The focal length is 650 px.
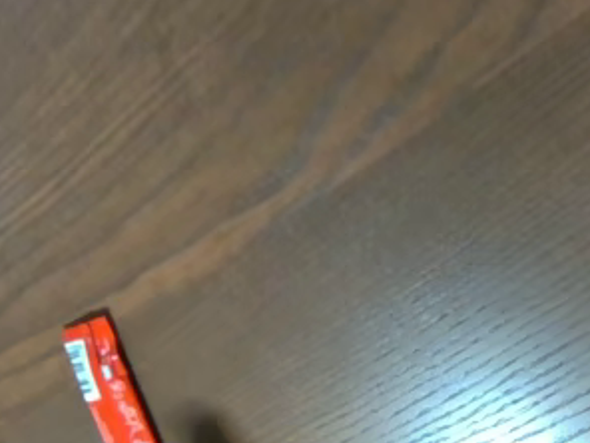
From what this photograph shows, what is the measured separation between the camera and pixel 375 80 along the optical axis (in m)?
0.277

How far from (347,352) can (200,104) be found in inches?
5.26

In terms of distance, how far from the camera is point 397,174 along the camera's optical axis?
279 mm

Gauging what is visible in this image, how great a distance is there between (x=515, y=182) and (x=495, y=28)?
6.1cm

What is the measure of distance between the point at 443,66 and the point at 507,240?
0.250 ft

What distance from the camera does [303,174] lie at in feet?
0.965

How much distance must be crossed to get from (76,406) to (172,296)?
0.095m

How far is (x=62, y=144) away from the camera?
33.8 centimetres

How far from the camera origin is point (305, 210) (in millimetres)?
296

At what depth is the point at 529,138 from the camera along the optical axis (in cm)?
25.7

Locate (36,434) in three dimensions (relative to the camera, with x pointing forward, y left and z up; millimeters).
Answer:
(376, 149, -124)

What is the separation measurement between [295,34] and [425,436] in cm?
19.0

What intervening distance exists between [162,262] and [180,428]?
0.294 feet

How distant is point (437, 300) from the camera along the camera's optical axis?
0.281m

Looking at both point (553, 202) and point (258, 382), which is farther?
point (258, 382)

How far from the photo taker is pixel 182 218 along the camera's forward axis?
1.049ft

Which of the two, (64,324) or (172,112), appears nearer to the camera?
(172,112)

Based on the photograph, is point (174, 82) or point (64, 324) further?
point (64, 324)

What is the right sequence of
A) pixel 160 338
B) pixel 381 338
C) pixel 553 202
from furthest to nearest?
pixel 160 338
pixel 381 338
pixel 553 202

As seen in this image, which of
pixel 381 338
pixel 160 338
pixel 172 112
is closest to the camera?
pixel 381 338

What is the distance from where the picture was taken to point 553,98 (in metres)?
0.252

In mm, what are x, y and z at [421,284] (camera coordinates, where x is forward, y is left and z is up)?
(282, -56, -28)

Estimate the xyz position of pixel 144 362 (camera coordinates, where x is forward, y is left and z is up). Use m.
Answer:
(0.341, 0.078, -0.074)
